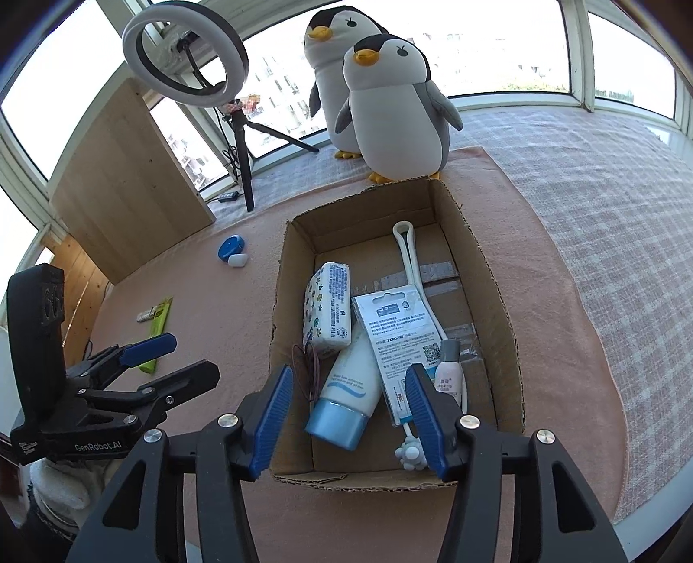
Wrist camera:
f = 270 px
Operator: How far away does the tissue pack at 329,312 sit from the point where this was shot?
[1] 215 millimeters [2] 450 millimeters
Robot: 1
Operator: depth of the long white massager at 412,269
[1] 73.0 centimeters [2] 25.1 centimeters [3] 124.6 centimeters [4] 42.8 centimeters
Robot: 2
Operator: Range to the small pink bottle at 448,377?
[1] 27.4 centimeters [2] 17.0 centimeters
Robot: 2
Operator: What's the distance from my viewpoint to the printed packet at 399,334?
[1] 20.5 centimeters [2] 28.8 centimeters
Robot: 1
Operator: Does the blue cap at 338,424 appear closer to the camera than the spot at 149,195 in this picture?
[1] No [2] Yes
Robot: 2
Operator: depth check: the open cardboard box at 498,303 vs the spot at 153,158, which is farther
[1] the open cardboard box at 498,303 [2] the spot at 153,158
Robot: 2
